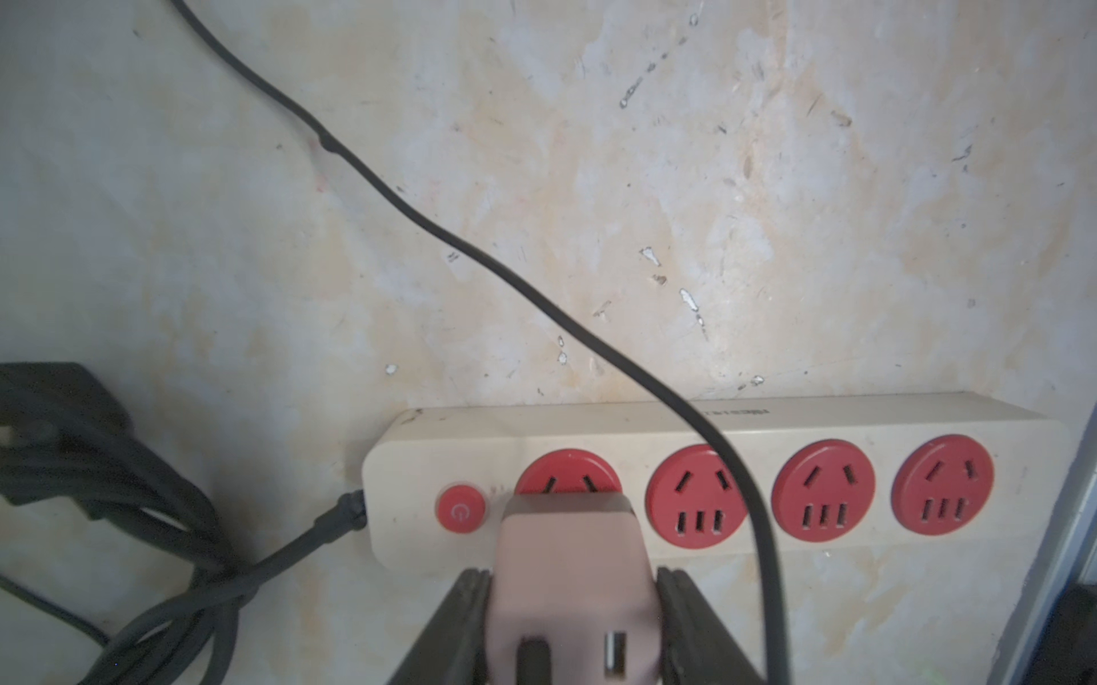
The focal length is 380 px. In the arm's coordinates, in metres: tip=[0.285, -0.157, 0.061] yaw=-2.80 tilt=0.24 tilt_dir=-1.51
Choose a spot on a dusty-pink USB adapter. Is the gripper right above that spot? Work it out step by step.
Dusty-pink USB adapter: pixel (564, 546)
Where the gripper would land: (560, 577)
Gap right in the picture ≈ 0.001 m
Gap up in the picture ≈ 0.011 m
Picture right, in the arm's axes = (cos(yaw), sin(yaw)) = (cos(-2.80), sin(-2.80)) = (-0.942, -0.335)
Picture up, in the arm's axes = (-sin(yaw), cos(yaw)) = (0.335, -0.942)
Move = gap right × picture right + gap up × picture up = 0.001 × (-0.942, -0.335) + 0.011 × (0.335, -0.942) = (0.003, -0.011) m
Goal = tip + move = (0.285, -0.157) + (0.003, -0.011) = (0.288, -0.168) m
Length of the move = √(0.003² + (-0.011)²) = 0.011 m
Lined up (within 0.02 m)? 0.011 < 0.02, so yes
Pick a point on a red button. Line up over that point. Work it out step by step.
Red button: pixel (460, 510)
Where the gripper would land: (560, 577)
Gap right in the picture ≈ -0.028 m
Gap up in the picture ≈ 0.002 m
Picture right, in the arm's axes = (cos(yaw), sin(yaw)) = (cos(-2.80), sin(-2.80)) = (-0.942, -0.335)
Picture up, in the arm's axes = (-sin(yaw), cos(yaw)) = (0.335, -0.942)
Move = gap right × picture right + gap up × picture up = -0.028 × (-0.942, -0.335) + 0.002 × (0.335, -0.942) = (0.027, 0.007) m
Goal = tip + move = (0.285, -0.157) + (0.027, 0.007) = (0.312, -0.150) m
Length of the move = √(0.027² + 0.007²) = 0.028 m
Already lined up (within 0.02 m)? 0.028 ≥ 0.02, so no
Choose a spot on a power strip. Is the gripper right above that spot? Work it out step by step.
Power strip: pixel (772, 423)
Where the gripper would land: (560, 577)
Gap right in the picture ≈ 0.073 m
Gap up in the picture ≈ 0.022 m
Picture right, in the arm's axes = (cos(yaw), sin(yaw)) = (cos(-2.80), sin(-2.80)) = (-0.942, -0.335)
Picture up, in the arm's axes = (-sin(yaw), cos(yaw)) = (0.335, -0.942)
Move = gap right × picture right + gap up × picture up = 0.073 × (-0.942, -0.335) + 0.022 × (0.335, -0.942) = (-0.061, -0.045) m
Goal = tip + move = (0.285, -0.157) + (-0.061, -0.045) = (0.224, -0.202) m
Length of the move = √((-0.061)² + (-0.045)²) = 0.076 m
Lined up (within 0.02 m)? 0.076 ≥ 0.02, so no
